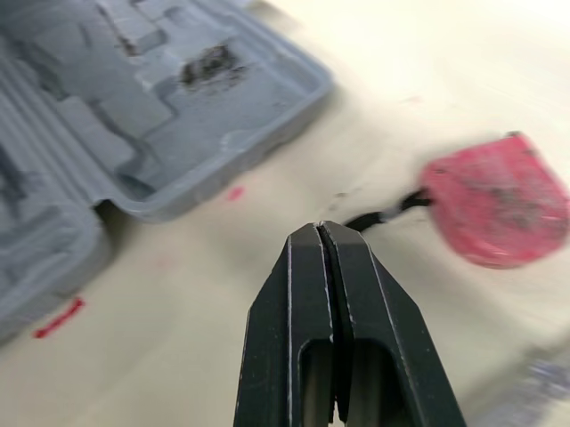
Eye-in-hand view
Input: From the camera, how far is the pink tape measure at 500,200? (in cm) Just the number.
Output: 14.9
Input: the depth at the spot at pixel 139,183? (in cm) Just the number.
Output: 15.5
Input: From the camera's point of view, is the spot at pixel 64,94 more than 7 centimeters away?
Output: Yes.
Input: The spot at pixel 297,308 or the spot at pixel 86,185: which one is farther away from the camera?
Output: spot at pixel 86,185
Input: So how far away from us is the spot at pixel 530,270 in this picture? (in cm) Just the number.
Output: 15.8
